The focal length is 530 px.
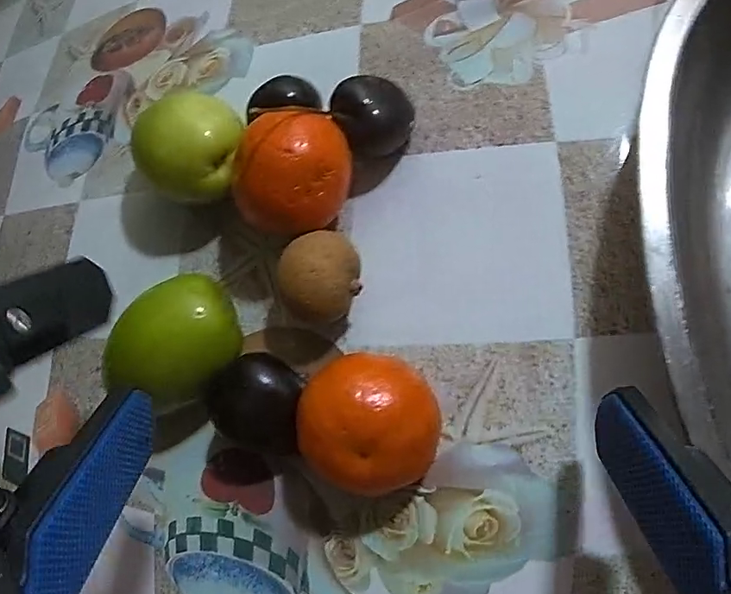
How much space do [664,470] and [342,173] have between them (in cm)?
11.1

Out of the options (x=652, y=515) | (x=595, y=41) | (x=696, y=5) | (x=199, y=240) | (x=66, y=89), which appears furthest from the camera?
(x=66, y=89)

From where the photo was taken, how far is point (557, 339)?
0.457 ft

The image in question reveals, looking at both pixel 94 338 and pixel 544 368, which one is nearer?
pixel 544 368

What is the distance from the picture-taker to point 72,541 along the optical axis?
2.84 inches

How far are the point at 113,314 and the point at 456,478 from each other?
138 millimetres

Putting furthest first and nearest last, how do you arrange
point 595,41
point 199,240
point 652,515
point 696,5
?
point 199,240
point 595,41
point 696,5
point 652,515

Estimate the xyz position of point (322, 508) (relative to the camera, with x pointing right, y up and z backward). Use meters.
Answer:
(-0.013, -0.063, -0.148)

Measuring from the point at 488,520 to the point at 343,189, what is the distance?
0.332ft

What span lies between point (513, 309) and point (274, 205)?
73 millimetres

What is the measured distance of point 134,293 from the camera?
188 millimetres

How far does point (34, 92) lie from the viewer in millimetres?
253

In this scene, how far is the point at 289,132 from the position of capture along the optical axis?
0.14 metres

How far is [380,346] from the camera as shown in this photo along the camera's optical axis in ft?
0.51

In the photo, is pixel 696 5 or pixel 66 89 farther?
pixel 66 89

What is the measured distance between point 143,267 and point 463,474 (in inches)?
5.36

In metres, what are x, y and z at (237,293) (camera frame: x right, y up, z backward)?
(-0.043, 0.001, -0.174)

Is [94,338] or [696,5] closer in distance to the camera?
[696,5]

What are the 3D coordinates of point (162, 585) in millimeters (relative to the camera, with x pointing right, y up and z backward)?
(-69, -102, -155)

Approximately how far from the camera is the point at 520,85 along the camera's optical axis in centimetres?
16.0

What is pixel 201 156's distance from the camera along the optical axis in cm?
15.6

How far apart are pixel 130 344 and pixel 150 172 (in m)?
0.06

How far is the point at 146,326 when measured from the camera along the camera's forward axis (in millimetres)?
142
